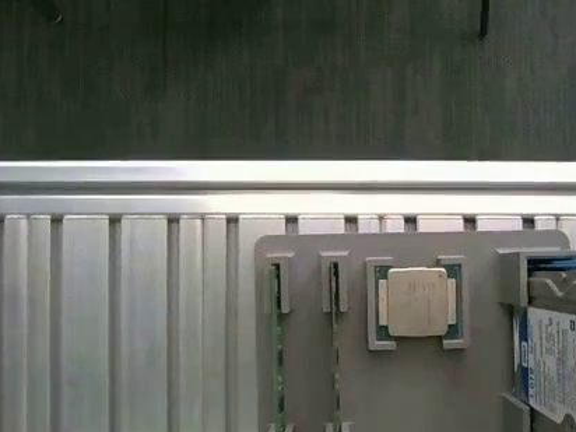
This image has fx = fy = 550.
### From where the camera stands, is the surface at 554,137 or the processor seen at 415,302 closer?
I'd say the processor seen at 415,302.

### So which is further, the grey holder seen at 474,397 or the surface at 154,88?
I think the surface at 154,88.

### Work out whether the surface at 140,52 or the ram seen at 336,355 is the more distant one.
The more distant is the surface at 140,52.

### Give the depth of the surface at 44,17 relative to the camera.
Looks like 50.9 inches.

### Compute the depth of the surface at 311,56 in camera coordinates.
That's 49.2 inches.

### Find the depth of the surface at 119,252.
The surface at 119,252 sits about 15.0 inches away.

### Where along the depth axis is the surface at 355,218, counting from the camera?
The surface at 355,218 sits about 14.6 inches away.

